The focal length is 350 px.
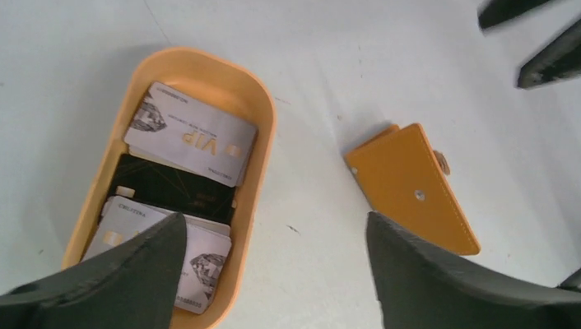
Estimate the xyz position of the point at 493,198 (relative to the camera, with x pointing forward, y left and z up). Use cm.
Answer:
(38.7, -21.9, -3.7)

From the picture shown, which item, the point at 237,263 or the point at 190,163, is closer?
the point at 237,263

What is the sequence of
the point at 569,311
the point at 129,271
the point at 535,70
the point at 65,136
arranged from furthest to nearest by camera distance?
the point at 65,136, the point at 535,70, the point at 129,271, the point at 569,311

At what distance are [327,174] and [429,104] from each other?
15.3 cm

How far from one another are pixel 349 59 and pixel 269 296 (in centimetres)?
23.9

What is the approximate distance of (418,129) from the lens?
0.258 m

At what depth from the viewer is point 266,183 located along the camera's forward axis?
291 millimetres

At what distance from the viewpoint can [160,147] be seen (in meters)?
0.252

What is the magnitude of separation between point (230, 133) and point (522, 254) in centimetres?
33.7

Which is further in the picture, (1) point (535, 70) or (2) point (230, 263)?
(2) point (230, 263)

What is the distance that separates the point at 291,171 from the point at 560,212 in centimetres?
34.4

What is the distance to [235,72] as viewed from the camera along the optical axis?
0.867ft

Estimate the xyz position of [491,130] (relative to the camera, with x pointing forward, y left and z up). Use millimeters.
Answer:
(414, -231, 39)

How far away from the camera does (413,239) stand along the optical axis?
10.9cm

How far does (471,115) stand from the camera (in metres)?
0.408

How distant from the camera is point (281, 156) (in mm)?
303

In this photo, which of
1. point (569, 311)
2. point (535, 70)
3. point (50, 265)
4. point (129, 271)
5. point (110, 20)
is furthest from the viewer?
point (110, 20)

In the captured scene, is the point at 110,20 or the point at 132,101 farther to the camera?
the point at 110,20

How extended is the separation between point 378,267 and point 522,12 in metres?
0.139

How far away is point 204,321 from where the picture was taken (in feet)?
0.712

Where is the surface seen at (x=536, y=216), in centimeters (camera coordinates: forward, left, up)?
(40.6, -27.9, -6.0)

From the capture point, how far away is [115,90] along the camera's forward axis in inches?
10.44

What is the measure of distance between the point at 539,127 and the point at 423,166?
0.285 metres
